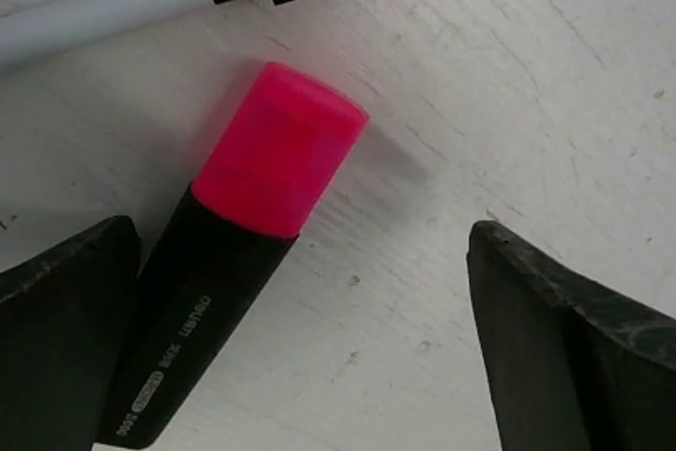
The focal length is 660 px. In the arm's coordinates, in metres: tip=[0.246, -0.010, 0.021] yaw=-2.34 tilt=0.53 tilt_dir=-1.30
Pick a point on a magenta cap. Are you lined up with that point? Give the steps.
Magenta cap: at (277, 146)
Spot straight below the gripper: (299, 233)
Offset right in the image ~ -0.005 m
Offset up in the image ~ 0.024 m
Image right, in the arm's axes = (cos(yaw), sin(yaw)) = (cos(-2.34), sin(-2.34)) = (-0.696, -0.718)
Image up, in the arm's axes = (-sin(yaw), cos(yaw)) = (0.718, -0.696)
Move = offset right * image right + offset up * image up = -0.005 * (-0.696, -0.718) + 0.024 * (0.718, -0.696) = (0.021, -0.013) m
Goal = tip + move = (0.246, -0.010) + (0.021, -0.013) = (0.267, -0.023) m
Length of the move = sqrt(0.021**2 + (-0.013)**2) = 0.025 m
Lined up (within 0.02 m)? 0.025 >= 0.02, so no
